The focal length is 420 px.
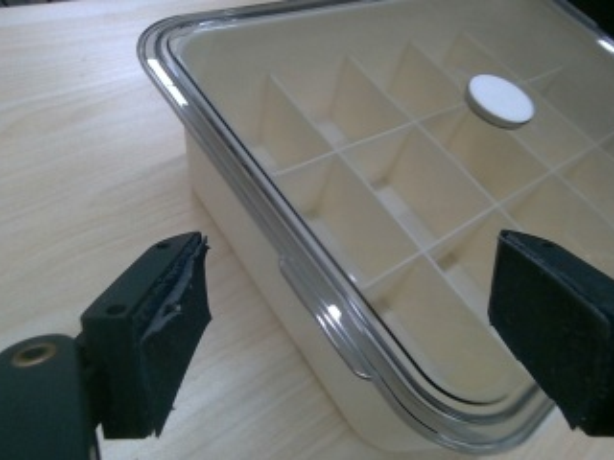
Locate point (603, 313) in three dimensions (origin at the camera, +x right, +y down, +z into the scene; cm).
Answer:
(4.8, 1.3, 6.6)

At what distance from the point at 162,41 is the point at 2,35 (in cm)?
16.0

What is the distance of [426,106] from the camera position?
0.932ft

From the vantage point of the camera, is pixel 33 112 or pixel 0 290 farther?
pixel 33 112

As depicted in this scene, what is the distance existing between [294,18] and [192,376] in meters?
0.178

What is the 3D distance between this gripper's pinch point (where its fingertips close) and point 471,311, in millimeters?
83

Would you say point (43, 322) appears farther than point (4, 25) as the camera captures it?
No

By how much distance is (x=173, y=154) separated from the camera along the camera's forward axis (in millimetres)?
238

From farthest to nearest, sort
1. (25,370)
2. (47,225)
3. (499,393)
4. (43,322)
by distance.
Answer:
(47,225) > (43,322) > (499,393) > (25,370)

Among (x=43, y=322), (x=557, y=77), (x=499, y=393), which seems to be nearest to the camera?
(x=499, y=393)

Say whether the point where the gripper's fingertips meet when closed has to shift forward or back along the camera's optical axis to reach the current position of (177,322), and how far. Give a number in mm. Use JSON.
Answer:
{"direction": "back", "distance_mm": 37}

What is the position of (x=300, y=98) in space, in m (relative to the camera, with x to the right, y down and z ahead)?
(-0.004, -0.079, 0.250)

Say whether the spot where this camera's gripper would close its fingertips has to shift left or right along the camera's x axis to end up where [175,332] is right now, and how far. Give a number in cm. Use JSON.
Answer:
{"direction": "left", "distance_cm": 3.4}

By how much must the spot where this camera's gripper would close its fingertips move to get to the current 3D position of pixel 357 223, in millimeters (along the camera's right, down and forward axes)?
(15, -10, 95)

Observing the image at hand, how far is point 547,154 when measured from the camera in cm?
28.2

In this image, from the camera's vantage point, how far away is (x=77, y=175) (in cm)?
21.6

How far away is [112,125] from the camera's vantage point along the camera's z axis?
0.785 ft

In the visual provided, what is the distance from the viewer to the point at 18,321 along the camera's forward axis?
17.2cm

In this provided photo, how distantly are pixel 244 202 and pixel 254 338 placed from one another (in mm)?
76

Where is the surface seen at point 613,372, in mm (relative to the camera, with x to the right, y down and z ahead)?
(49, 23, 66)

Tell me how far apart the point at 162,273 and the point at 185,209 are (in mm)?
152

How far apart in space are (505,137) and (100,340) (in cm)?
25.1

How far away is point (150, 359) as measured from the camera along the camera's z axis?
2.55 inches

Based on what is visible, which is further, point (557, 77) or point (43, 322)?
point (557, 77)

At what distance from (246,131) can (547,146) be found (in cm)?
20.4

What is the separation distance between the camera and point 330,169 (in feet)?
0.679

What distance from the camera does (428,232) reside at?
0.249 metres
